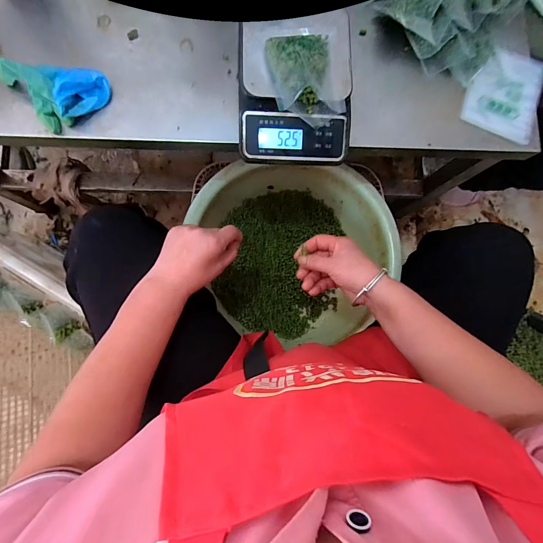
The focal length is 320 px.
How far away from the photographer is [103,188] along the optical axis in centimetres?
67.3

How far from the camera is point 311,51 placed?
40.1 centimetres

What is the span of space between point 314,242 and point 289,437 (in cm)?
28.6

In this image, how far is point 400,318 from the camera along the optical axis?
36.9 centimetres

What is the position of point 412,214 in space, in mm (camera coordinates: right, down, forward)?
(412, -168, 937)

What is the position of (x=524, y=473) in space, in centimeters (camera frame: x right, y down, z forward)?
(12.9, 10.3, 16.4)

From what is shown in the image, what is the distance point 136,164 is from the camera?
86.6 centimetres

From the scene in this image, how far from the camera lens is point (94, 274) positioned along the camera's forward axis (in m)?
0.396

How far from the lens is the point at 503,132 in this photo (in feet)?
1.588

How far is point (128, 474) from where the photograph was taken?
0.183 meters

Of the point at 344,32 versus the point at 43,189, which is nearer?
the point at 344,32

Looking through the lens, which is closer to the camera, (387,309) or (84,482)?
(84,482)

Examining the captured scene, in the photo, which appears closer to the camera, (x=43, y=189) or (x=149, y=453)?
(x=149, y=453)

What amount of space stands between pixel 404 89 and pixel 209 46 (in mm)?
299

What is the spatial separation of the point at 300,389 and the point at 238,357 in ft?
0.688

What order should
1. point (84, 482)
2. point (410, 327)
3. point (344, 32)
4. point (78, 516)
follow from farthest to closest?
1. point (344, 32)
2. point (410, 327)
3. point (84, 482)
4. point (78, 516)

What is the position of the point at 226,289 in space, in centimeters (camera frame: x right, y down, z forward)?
(-8.8, 3.5, 63.0)

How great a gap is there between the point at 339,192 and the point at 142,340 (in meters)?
0.461

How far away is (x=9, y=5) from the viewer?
0.465 metres

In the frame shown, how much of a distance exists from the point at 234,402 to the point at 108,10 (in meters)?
0.572

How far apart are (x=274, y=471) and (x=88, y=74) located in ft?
1.669

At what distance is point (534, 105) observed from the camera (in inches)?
19.30

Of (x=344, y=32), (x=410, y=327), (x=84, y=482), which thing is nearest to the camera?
(x=84, y=482)
